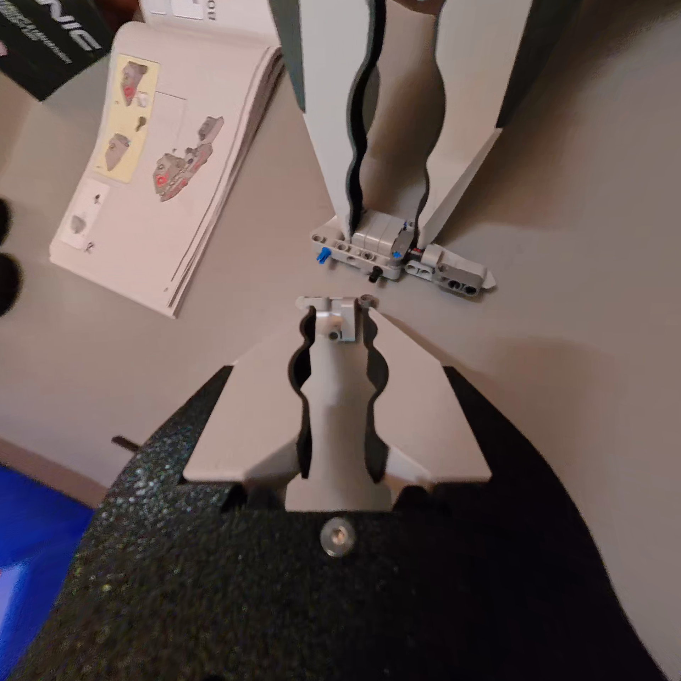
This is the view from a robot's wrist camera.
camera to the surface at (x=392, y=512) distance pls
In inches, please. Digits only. 2.2
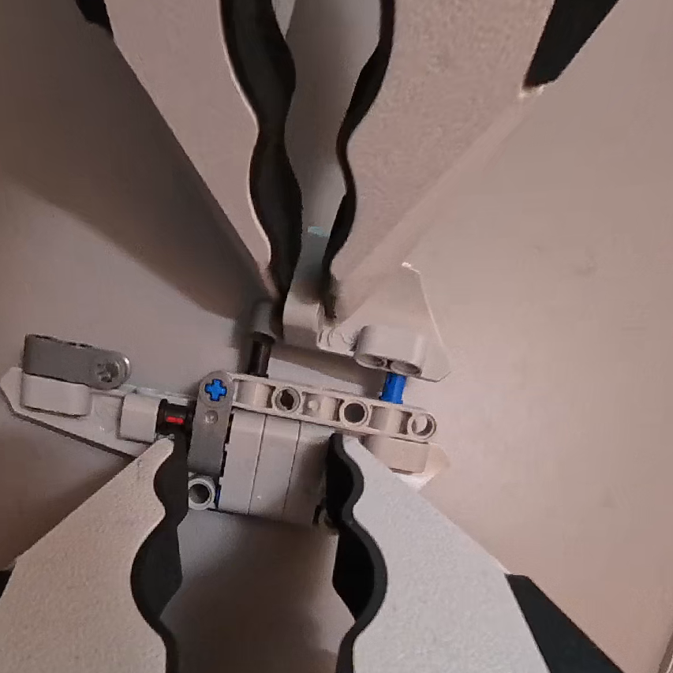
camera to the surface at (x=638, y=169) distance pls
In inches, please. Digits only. 7.3
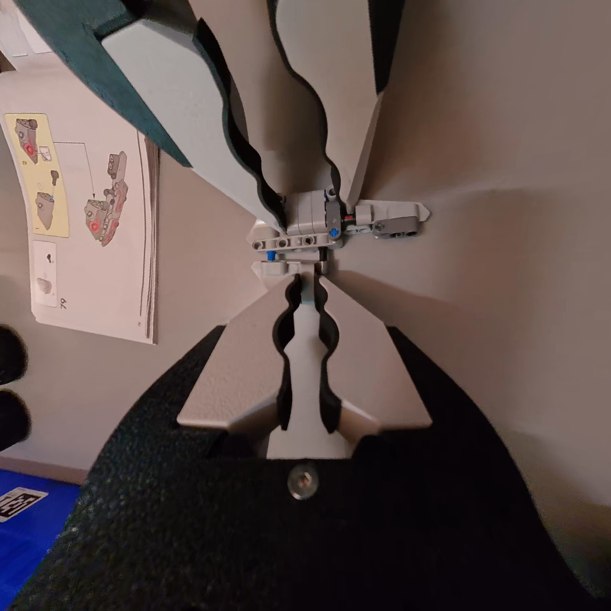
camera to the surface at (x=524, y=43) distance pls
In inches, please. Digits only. 4.9
